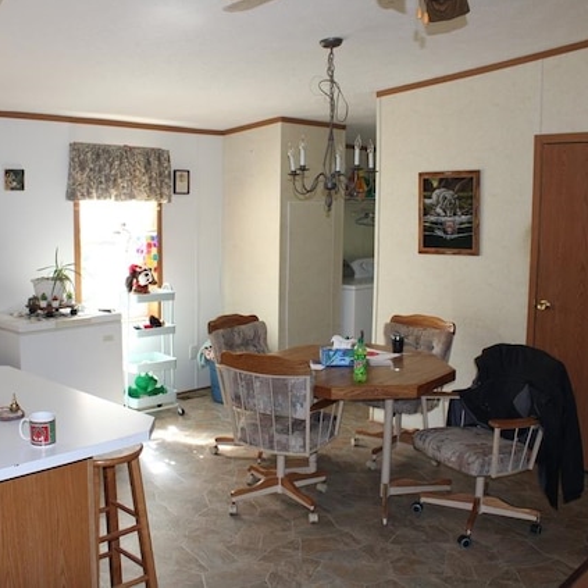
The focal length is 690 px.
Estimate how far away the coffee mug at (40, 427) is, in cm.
221.7
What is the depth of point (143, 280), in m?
5.676
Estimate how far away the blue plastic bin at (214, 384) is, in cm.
595.7
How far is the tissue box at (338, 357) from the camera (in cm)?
391.4
